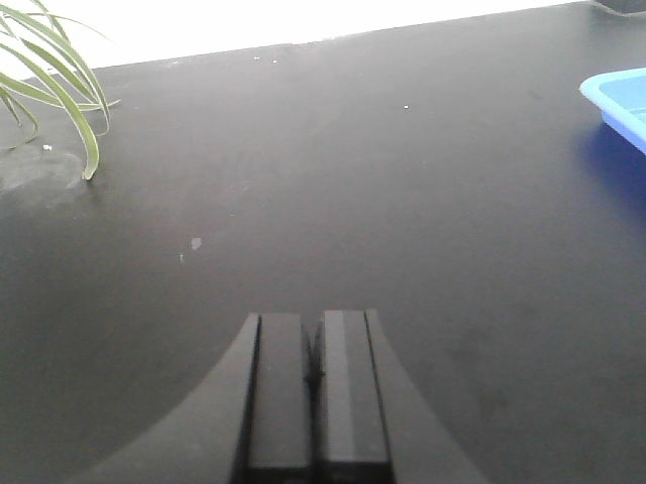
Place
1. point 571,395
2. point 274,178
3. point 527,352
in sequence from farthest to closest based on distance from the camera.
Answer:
point 274,178, point 527,352, point 571,395

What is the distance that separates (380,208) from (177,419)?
1.039 feet

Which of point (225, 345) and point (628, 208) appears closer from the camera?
point (225, 345)

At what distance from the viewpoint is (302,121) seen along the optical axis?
20.94 inches

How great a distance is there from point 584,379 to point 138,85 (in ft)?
2.105

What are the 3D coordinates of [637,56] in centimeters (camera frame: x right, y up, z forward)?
(36.2, 18.5, 55.8)

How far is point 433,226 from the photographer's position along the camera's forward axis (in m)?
0.355

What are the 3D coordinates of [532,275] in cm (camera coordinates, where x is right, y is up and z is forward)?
(13.3, -3.2, 30.2)

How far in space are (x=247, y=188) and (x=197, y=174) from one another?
0.062 m

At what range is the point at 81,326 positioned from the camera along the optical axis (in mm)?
317

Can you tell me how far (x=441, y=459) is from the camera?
70mm

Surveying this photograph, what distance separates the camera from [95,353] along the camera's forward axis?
0.970ft

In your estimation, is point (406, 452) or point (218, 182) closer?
point (406, 452)

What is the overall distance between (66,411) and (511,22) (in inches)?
28.17

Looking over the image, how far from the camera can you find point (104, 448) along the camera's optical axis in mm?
242

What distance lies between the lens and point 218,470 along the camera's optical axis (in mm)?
65

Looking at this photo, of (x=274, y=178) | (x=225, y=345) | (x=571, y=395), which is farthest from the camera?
(x=274, y=178)

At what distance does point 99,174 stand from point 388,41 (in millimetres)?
433

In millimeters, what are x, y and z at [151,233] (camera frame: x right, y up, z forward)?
(-128, -9, 396)

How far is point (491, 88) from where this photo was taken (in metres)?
0.537

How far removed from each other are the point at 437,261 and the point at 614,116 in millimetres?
205

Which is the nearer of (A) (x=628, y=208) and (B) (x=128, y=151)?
(A) (x=628, y=208)

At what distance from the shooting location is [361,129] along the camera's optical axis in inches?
19.56
